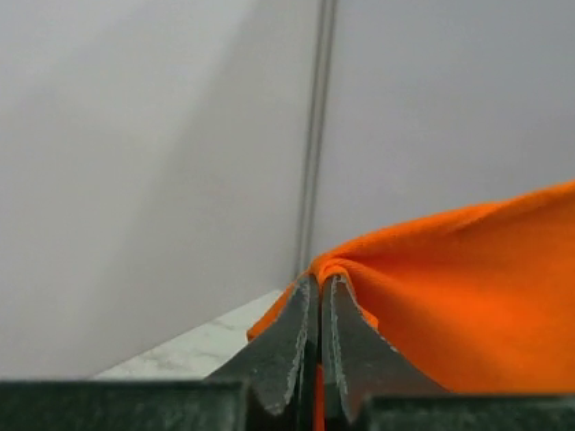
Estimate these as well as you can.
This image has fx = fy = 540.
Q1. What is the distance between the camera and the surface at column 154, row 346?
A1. Around 104.2 cm.

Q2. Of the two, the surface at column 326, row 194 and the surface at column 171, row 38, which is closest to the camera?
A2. The surface at column 171, row 38 is in front.

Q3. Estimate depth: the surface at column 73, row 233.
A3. Depth: 83.9 cm.

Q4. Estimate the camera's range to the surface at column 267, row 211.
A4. That's 114.8 cm.

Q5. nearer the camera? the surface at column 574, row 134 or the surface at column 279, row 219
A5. The surface at column 574, row 134.

